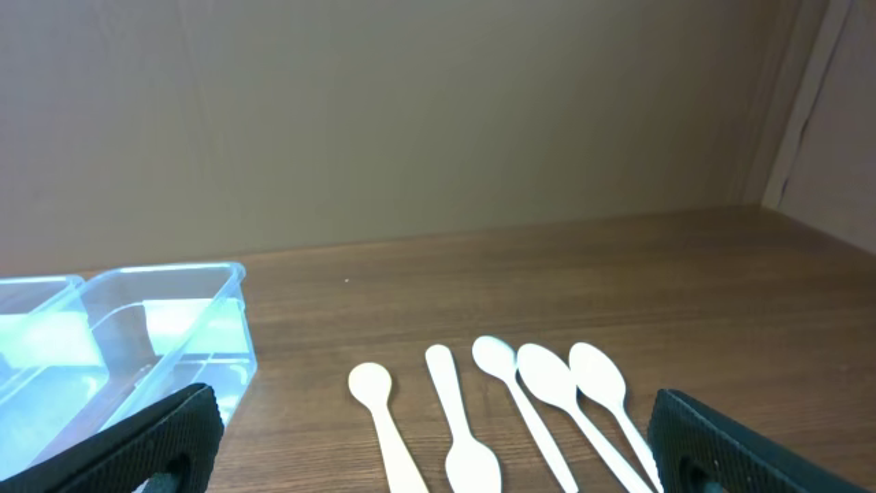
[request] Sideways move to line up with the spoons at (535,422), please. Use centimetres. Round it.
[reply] right 7 cm
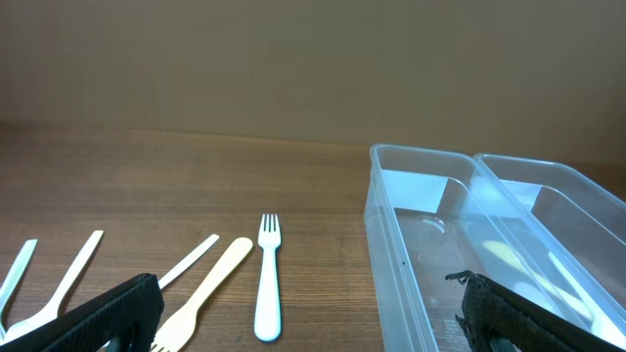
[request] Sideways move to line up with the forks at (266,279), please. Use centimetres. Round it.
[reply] left 5 cm
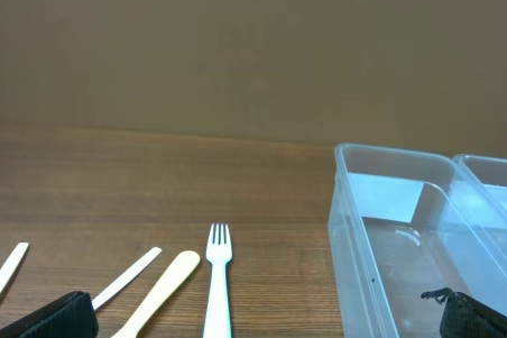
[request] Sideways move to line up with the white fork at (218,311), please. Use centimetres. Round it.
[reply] left 4 cm
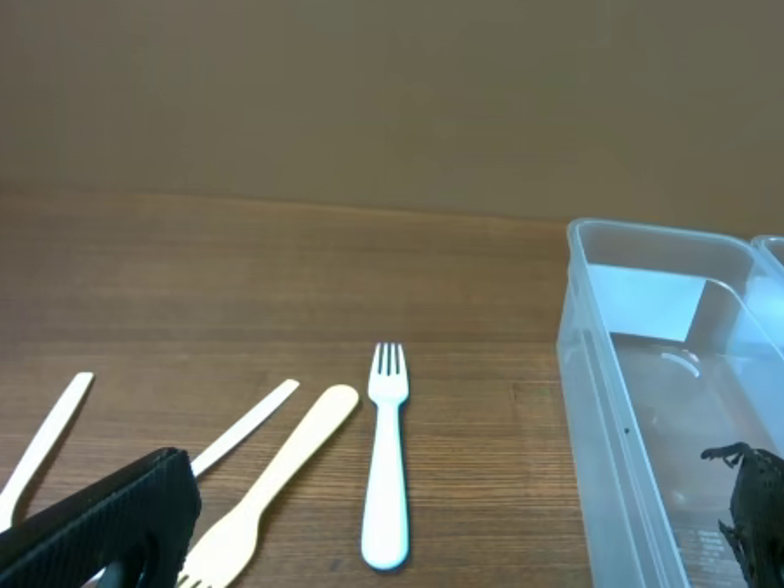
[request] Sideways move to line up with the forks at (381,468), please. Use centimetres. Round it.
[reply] left 5 cm
